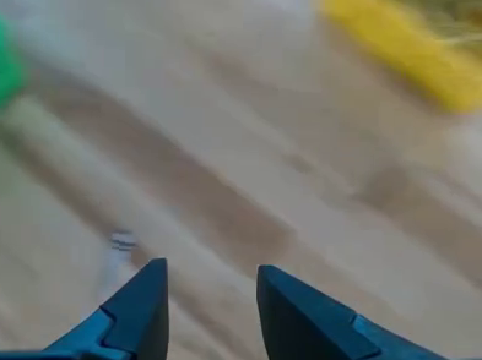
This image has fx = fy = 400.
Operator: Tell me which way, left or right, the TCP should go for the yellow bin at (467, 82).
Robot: right
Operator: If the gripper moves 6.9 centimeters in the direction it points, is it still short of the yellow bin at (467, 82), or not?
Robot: yep
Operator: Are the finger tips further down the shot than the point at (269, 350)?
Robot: nope
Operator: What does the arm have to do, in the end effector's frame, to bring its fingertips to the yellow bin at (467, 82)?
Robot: right by 15.4 centimeters, up by 4.5 centimeters and forward by 14.8 centimeters
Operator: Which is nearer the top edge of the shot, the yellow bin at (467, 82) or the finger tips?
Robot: the yellow bin at (467, 82)
